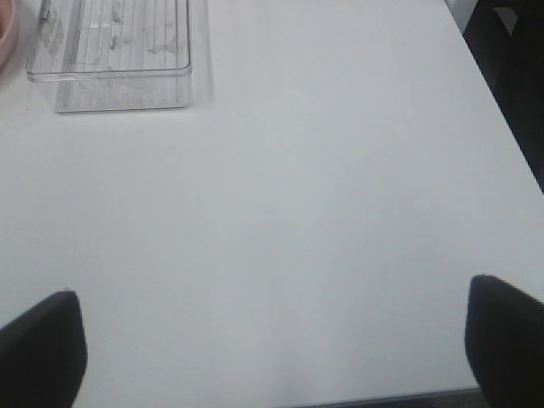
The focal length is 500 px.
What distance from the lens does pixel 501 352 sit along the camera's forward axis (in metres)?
0.107

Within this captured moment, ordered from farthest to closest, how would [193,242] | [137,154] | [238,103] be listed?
[238,103]
[137,154]
[193,242]

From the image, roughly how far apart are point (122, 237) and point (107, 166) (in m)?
0.071

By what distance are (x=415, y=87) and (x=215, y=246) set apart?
25.6 centimetres

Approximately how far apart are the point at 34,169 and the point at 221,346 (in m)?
0.213

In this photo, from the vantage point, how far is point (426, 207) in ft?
1.355

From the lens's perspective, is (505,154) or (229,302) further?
(505,154)

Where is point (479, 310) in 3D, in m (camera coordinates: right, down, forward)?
(0.046, 0.024, 0.114)

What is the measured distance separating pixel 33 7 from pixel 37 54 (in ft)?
0.435

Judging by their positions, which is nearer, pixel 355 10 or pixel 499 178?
pixel 499 178

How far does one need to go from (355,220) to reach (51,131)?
268 mm

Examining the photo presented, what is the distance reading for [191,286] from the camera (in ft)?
1.196

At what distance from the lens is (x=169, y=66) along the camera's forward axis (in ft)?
1.584

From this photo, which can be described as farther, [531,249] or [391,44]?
[391,44]

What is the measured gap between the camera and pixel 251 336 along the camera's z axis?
348mm

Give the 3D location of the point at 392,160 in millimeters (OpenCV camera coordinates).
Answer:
(104, -38, 437)

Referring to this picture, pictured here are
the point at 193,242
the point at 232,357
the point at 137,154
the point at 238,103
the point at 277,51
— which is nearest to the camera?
the point at 232,357

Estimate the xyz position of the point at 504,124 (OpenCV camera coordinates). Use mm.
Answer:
(214, -73, 469)

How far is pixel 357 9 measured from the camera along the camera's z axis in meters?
0.549

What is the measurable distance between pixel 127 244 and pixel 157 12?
10.79 inches

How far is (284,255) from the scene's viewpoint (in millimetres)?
382

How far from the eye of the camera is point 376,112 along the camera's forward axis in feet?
1.532

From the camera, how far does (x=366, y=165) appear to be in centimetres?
43.3
